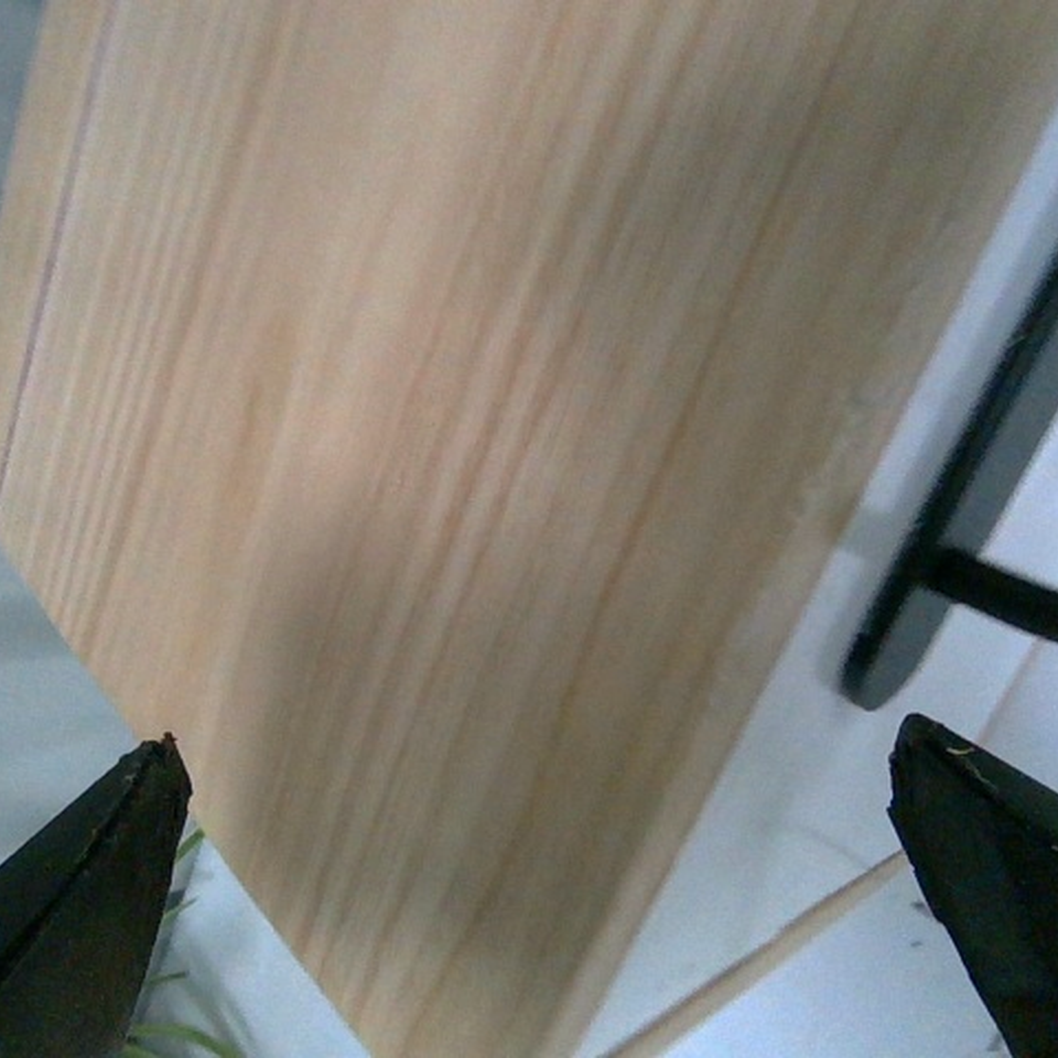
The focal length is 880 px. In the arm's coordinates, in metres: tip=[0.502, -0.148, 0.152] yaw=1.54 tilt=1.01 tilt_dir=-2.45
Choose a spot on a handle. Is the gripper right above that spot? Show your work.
Handle: at (1019, 419)
Going straight down, the gripper lands at: (553, 724)
Offset right in the image ≈ 0.044 m
Offset up in the image ≈ 0.039 m
Image right, in the arm's axes = (cos(yaw), sin(yaw)) = (cos(1.54), sin(1.54)) = (0.031, 1.000)
Image up, in the arm's axes = (-sin(yaw), cos(yaw)) = (-1.000, 0.031)
Move = offset right · image right + offset up · image up = 0.044 · (0.031, 1.000) + 0.039 · (-1.000, 0.031) = (-0.038, 0.045) m
Goal = tip + move = (0.502, -0.148) + (-0.038, 0.045) = (0.464, -0.103) m
Length of the move = √((-0.038)² + 0.045²) = 0.059 m
Lined up (within 0.02 m)? 0.059 ≥ 0.02, so no
